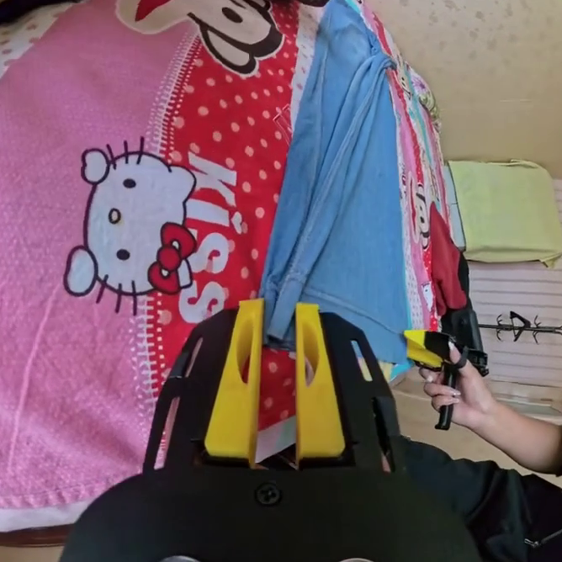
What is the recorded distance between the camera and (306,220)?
18.8cm

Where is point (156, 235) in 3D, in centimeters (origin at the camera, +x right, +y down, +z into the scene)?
(-6.1, -2.3, 10.7)

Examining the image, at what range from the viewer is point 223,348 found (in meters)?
0.09

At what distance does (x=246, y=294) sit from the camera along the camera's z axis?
0.461 feet

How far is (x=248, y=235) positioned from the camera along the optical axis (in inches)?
5.77

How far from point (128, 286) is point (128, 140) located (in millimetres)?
76

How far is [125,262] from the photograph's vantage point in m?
0.10

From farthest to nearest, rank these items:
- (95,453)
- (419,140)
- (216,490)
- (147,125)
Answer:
(419,140) > (147,125) > (95,453) > (216,490)

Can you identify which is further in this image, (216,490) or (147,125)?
(147,125)

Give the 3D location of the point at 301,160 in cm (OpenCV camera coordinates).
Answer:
(1.7, -10.0, 18.4)

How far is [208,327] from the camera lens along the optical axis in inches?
3.95

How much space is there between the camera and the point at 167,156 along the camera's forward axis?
0.366 feet

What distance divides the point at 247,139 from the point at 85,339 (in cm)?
15.6

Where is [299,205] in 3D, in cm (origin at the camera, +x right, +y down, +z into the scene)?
(1.5, -5.9, 18.1)

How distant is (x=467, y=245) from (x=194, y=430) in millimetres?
2246

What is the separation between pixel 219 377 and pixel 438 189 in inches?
47.20

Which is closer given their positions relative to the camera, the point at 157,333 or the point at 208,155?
the point at 157,333

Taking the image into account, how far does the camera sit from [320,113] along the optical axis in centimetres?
20.5

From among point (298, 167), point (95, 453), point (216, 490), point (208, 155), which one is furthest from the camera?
point (298, 167)

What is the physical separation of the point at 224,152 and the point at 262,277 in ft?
0.28

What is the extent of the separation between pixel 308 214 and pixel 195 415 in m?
0.17

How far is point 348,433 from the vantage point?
0.06m

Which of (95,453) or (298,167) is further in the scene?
(298,167)
